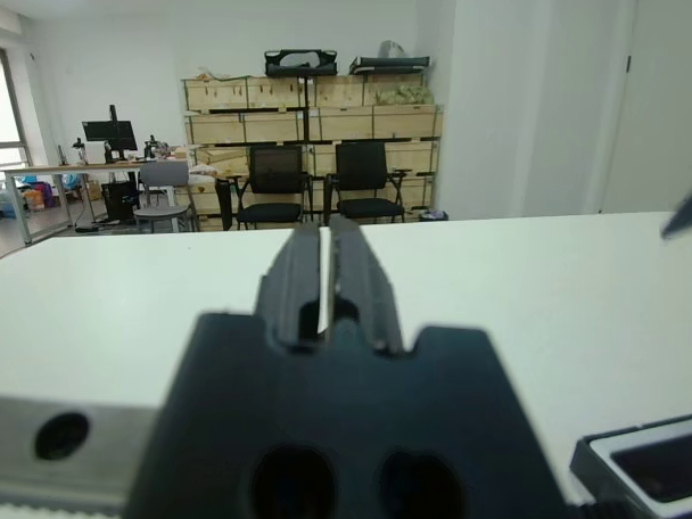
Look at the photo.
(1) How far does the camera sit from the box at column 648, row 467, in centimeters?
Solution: Roughly 16.4cm from the viewpoint.
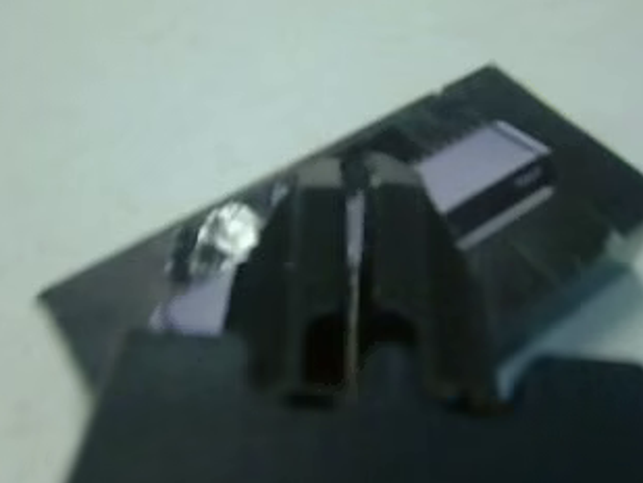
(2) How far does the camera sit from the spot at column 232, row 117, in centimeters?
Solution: Roughly 17.6cm from the viewpoint.
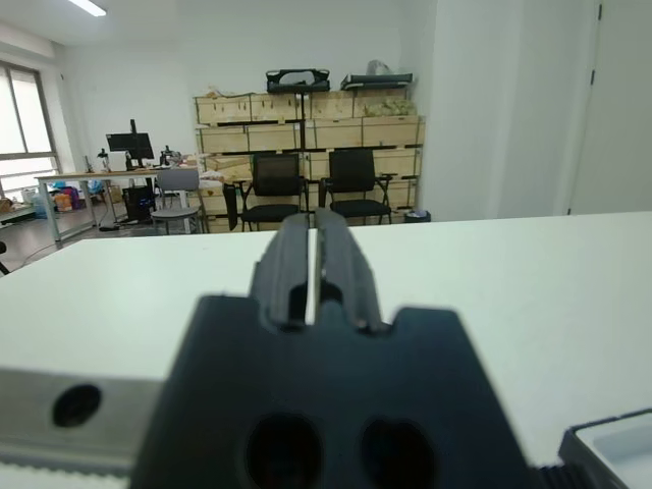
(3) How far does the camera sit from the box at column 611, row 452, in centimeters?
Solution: Roughly 15.6cm from the viewpoint.
